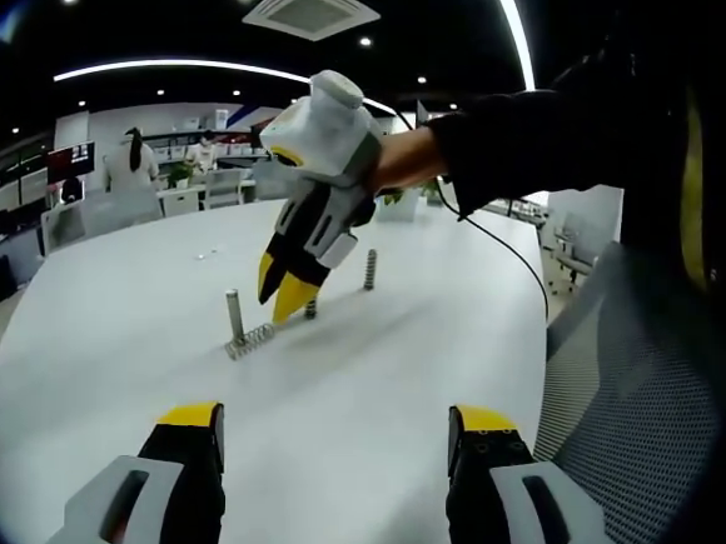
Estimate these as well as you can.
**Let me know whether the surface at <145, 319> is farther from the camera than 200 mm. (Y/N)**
Y

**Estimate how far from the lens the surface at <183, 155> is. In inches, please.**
~155 in

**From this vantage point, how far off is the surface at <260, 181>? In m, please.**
~2.19 m

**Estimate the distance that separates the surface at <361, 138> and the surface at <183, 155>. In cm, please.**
~556 cm

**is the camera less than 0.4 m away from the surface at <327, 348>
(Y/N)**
Y

